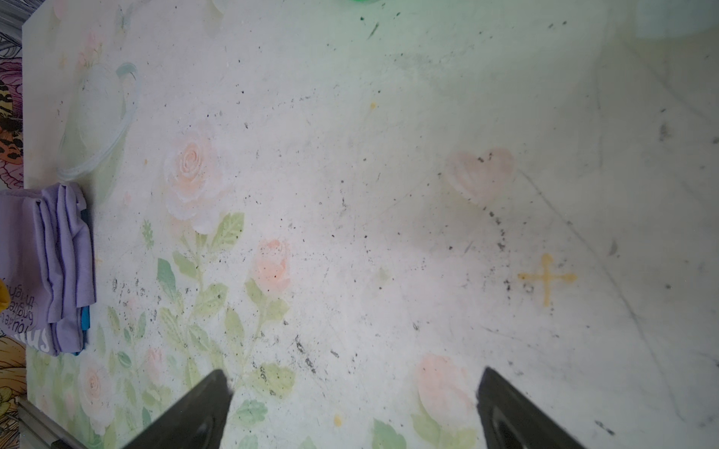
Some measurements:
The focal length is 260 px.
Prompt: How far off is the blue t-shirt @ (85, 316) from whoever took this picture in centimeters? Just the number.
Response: 36.2

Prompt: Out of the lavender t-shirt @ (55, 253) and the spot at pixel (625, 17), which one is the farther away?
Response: lavender t-shirt @ (55, 253)

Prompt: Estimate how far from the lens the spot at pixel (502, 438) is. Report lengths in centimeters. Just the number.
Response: 7.8

